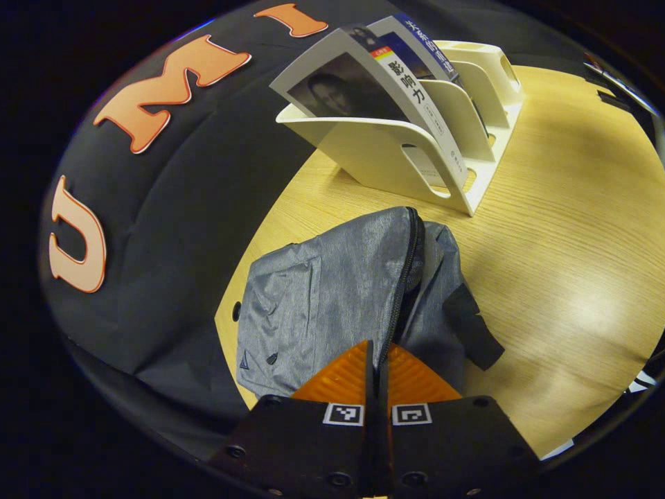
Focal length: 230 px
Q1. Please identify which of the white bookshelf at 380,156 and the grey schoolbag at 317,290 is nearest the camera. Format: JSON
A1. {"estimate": "white bookshelf"}

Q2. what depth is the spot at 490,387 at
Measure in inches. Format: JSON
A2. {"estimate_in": 4.6}

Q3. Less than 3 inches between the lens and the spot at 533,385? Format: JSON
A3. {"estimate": false}

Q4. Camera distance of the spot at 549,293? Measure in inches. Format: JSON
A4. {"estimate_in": 4.6}

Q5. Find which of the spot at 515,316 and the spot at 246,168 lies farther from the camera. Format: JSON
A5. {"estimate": "spot at 246,168"}

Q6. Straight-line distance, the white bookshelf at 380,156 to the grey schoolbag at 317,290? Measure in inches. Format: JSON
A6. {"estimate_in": 7.4}

